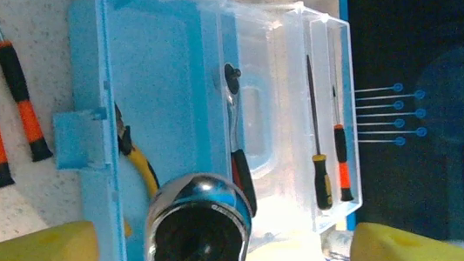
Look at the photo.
Relative to my fingers, the chrome ratchet at pixel 197,243 is on my left.
To line up on the chrome ratchet at pixel 197,243, the camera view shows the gripper should go down.
The left-right offset of the yellow-handled pliers at pixel 138,163 with respect to the end effector is 8.2 cm to the left.
Ignoring sideways offset, the yellow-handled pliers at pixel 138,163 are ahead of the fingertips along the gripper's axis by 20.2 cm.
